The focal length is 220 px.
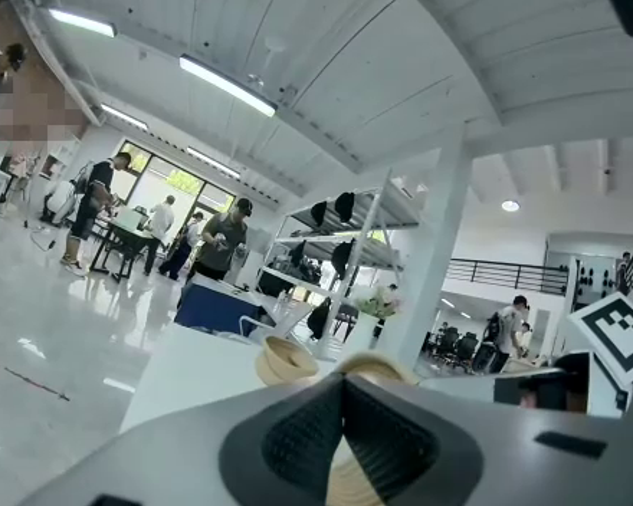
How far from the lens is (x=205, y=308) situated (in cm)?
172.2

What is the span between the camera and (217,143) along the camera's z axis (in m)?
3.72

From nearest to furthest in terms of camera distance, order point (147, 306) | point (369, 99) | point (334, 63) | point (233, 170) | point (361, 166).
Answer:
1. point (334, 63)
2. point (369, 99)
3. point (147, 306)
4. point (361, 166)
5. point (233, 170)

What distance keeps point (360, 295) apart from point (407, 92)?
1948 millimetres

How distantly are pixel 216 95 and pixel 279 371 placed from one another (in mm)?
3563

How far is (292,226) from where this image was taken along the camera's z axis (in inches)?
170.33

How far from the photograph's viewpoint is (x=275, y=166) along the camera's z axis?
409.5 cm

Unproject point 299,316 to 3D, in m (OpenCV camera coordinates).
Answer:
(-0.109, 0.406, 1.340)

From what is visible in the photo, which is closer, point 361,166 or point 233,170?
point 361,166

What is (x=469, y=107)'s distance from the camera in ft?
4.63

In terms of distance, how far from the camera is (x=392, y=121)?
6.590ft

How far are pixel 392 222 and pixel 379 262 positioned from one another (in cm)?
40.4

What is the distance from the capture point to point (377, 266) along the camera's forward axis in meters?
2.03

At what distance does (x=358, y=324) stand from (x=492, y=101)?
1.90 meters

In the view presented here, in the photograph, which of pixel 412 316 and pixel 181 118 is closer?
pixel 412 316

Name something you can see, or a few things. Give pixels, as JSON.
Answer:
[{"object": "box", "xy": [284, 361]}]

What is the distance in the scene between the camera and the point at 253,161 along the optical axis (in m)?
4.06

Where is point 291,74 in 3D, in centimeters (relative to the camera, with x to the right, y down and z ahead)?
(-29.5, -185.6, 191.4)
